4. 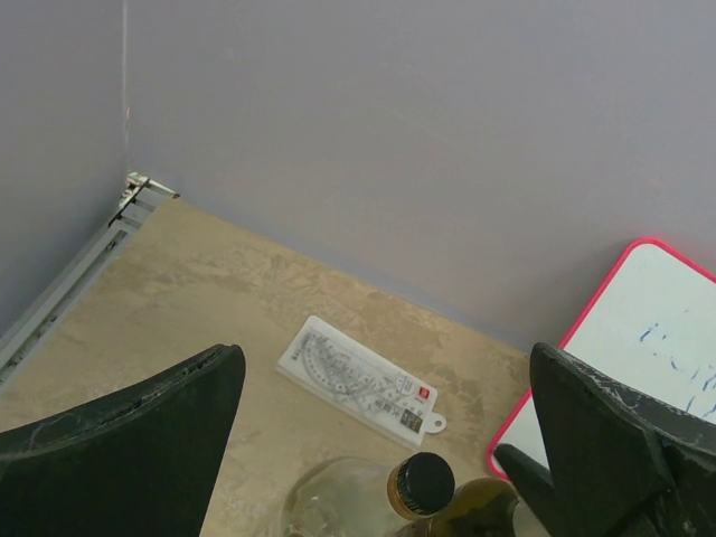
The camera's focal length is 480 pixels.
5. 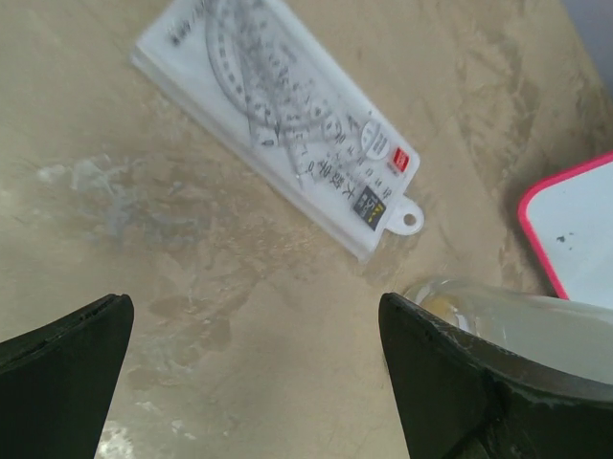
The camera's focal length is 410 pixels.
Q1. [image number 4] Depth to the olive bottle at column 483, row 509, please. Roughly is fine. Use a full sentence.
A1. The camera's distance to the olive bottle at column 483, row 509 comes out to 29 centimetres.

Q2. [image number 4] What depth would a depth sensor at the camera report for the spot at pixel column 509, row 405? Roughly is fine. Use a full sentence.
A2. By my estimate, the spot at pixel column 509, row 405 is 58 centimetres from the camera.

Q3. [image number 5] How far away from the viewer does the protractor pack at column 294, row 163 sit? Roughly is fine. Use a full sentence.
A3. The depth of the protractor pack at column 294, row 163 is 23 centimetres.

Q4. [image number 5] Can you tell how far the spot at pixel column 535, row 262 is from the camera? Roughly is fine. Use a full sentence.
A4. The z-distance from the camera to the spot at pixel column 535, row 262 is 37 centimetres.

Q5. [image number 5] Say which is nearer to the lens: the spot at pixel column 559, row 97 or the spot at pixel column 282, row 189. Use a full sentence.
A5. The spot at pixel column 559, row 97 and the spot at pixel column 282, row 189 differ in depth, and the closer of them is the spot at pixel column 282, row 189.

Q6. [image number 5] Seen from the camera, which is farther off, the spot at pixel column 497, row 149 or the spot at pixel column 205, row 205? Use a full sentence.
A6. Of the spot at pixel column 497, row 149 and the spot at pixel column 205, row 205, the one farther from the camera is the spot at pixel column 497, row 149.

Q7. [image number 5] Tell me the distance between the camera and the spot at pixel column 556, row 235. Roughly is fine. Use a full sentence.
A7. From where the picture was taken, the spot at pixel column 556, row 235 is about 32 centimetres away.

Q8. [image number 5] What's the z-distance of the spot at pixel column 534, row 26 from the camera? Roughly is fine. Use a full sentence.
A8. The depth of the spot at pixel column 534, row 26 is 34 centimetres.

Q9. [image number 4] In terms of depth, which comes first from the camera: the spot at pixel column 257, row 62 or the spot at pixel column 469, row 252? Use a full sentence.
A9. Of the two, the spot at pixel column 257, row 62 and the spot at pixel column 469, row 252, the one nearest the camera is the spot at pixel column 257, row 62.

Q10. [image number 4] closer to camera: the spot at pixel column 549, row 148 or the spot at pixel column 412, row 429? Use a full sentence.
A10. When the spot at pixel column 549, row 148 and the spot at pixel column 412, row 429 are compared by distance to the camera, the closer is the spot at pixel column 549, row 148.

